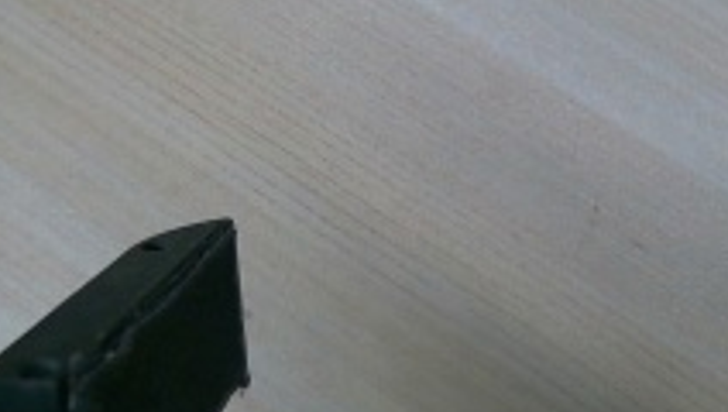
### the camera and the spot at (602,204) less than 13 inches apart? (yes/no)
yes

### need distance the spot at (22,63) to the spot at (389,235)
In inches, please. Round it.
3 inches

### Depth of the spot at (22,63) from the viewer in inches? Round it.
6 inches

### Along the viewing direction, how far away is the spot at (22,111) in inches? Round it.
6 inches

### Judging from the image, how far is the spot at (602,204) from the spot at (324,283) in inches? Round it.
2 inches

